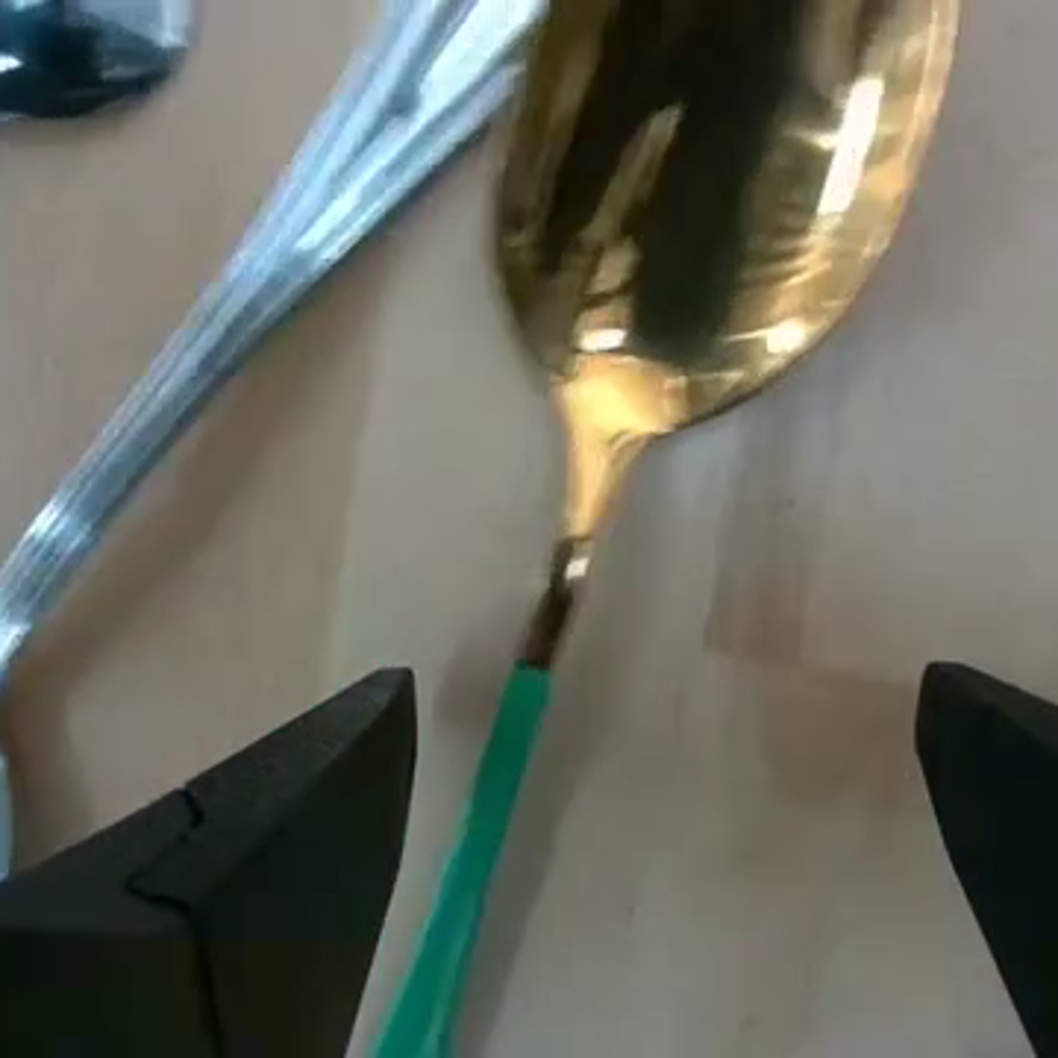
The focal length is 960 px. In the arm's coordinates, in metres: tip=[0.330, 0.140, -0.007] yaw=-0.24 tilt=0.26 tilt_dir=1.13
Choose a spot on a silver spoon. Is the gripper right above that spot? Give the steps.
Silver spoon: pixel (19, 630)
Spot straight below the gripper: (661, 689)
Gap right in the image ≈ -0.075 m
Gap up in the image ≈ 0.008 m
Image right, in the arm's axes = (cos(yaw), sin(yaw)) = (cos(-0.24), sin(-0.24)) = (0.971, -0.238)
Image up, in the arm's axes = (-sin(yaw), cos(yaw)) = (0.238, 0.971)
Move = gap right · image right + gap up · image up = -0.075 · (0.971, -0.238) + 0.008 · (0.238, 0.971) = (-0.071, 0.026) m
Target = tip + move = (0.330, 0.140) + (-0.071, 0.026) = (0.259, 0.166) m
Distance to move = √((-0.071)² + 0.026²) = 0.076 m
Lined up (within 0.02 m)? 0.076 ≥ 0.02, so no
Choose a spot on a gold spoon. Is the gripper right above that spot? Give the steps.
Gold spoon: pixel (706, 218)
Spot straight below the gripper: (661, 689)
Gap right in the image ≈ 0.003 m
Gap up in the image ≈ 0.054 m
Image right, in the arm's axes = (cos(yaw), sin(yaw)) = (cos(-0.24), sin(-0.24)) = (0.971, -0.238)
Image up, in the arm's axes = (-sin(yaw), cos(yaw)) = (0.238, 0.971)
Move = gap right · image right + gap up · image up = 0.003 · (0.971, -0.238) + 0.054 · (0.238, 0.971) = (0.016, 0.052) m
Target = tip + move = (0.330, 0.140) + (0.016, 0.052) = (0.346, 0.192) m
Distance to move = √(0.016² + 0.052²) = 0.054 m
Lined up (within 0.02 m)? 0.054 ≥ 0.02, so no
